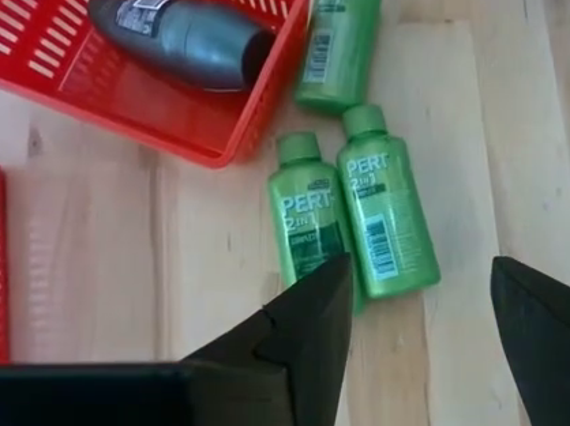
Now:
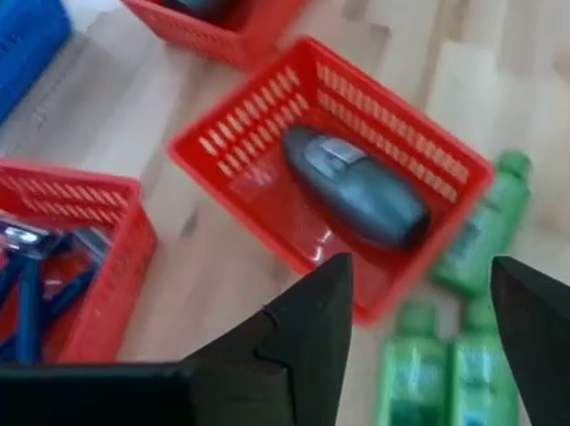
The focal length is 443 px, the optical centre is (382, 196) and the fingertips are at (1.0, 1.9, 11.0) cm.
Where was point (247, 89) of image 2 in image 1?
out of view
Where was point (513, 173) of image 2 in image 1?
out of view
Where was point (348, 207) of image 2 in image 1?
[177, 59]
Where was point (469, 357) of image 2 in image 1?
[358, 167]
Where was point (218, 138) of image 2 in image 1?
[6, 31]
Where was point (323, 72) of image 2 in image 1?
out of view
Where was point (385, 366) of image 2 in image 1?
[273, 205]
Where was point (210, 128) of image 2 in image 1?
out of view
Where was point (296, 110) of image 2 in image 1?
out of view
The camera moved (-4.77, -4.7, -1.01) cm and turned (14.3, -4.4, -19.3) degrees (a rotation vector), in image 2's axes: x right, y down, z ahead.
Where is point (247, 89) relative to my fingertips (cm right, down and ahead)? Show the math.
Match in image 1: out of view, so can't triangulate
Depth ≈ 27.1 cm
Right of the camera = (x − centre x) × depth ÷ focal length = (247 − 382) × 27.1 ÷ 443 = -8.3 cm
Down from the camera = (y − centre y) × depth ÷ focal length = (89 − 196) × 27.1 ÷ 443 = -6.5 cm
Offset = (right, down, depth) − fingertips = (-8.3, -6.5, 27.1) − (1.0, 1.9, 11.0) = (-9.3, -8.4, 16.1) cm
Between the fingers? no
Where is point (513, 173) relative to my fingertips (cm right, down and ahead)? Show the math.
Match in image 1: out of view, so can't triangulate
Depth ≈ 28.8 cm
Right of the camera = (x − centre x) × depth ÷ focal length = (513 − 382) × 28.8 ÷ 443 = 8.5 cm
Down from the camera = (y − centre y) × depth ÷ focal length = (173 − 196) × 28.8 ÷ 443 = -1.5 cm
Offset = (right, down, depth) − fingertips = (8.5, -1.5, 28.8) − (1.0, 1.9, 11.0) = (7.5, -3.4, 17.8) cm
Between the fingers? no
